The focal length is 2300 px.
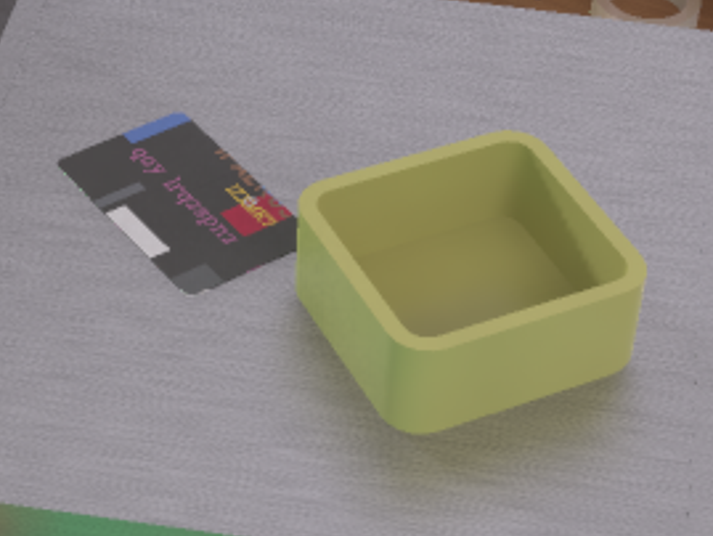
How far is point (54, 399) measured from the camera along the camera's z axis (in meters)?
0.729

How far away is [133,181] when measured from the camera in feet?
2.659

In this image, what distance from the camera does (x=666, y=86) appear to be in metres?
0.869

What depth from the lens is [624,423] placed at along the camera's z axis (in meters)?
0.734

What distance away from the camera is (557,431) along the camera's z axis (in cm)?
72.9
